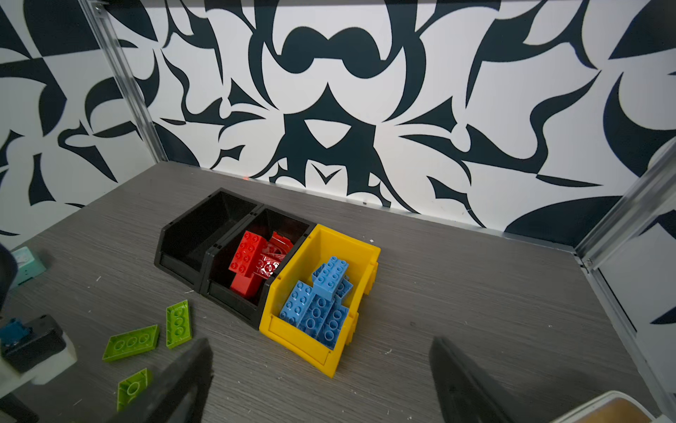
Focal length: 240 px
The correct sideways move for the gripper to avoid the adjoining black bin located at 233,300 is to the right.
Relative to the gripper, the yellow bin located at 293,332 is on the left.
